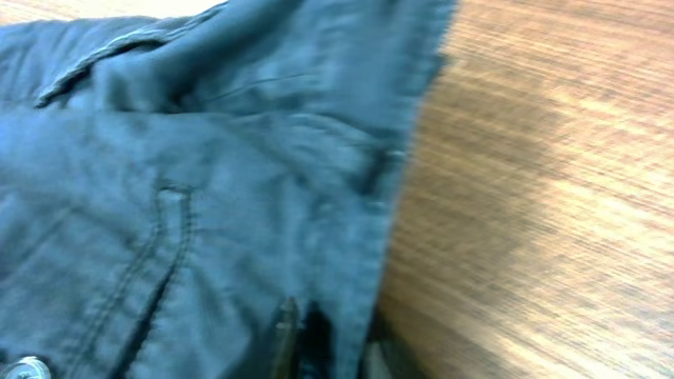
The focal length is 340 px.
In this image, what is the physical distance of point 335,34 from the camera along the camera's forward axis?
0.127m

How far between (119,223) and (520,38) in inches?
6.22

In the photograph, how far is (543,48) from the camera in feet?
0.360

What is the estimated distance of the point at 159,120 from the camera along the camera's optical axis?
0.136 meters

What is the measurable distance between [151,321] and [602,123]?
0.157 m

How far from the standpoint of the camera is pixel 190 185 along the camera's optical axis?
12.6 cm

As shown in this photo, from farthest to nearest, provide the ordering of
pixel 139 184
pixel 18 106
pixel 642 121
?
pixel 18 106 > pixel 139 184 > pixel 642 121

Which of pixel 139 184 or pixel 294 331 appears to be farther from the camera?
pixel 139 184

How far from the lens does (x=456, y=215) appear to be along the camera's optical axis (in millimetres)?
106

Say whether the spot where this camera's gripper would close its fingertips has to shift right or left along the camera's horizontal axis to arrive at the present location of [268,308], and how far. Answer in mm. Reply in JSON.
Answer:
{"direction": "left", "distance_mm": 21}

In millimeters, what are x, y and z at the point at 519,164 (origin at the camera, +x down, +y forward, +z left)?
(-7, 104, -57)

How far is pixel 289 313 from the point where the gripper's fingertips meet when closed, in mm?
19

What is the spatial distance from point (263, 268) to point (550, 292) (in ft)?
0.281

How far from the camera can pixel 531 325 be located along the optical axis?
94 millimetres

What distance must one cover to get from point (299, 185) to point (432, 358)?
0.220ft

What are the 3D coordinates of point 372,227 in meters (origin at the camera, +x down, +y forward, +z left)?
(0.012, 0.108, -0.012)

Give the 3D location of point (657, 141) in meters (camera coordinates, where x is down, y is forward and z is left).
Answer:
(-0.013, 0.095, -0.091)

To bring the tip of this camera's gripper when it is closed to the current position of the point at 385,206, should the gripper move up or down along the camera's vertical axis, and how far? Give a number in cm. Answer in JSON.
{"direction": "up", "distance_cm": 2.9}

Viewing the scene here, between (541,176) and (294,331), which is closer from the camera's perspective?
(294,331)

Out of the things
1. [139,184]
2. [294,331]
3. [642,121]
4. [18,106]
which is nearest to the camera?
[294,331]

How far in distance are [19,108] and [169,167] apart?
0.334ft

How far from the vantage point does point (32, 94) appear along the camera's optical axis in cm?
16.7

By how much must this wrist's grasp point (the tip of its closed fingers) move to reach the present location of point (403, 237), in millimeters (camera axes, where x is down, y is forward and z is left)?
(-19, 14, -23)

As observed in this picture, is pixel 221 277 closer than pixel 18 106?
Yes

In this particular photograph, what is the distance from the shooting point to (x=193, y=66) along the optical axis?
134 mm

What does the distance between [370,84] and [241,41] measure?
5.4 centimetres

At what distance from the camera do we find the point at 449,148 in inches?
4.39
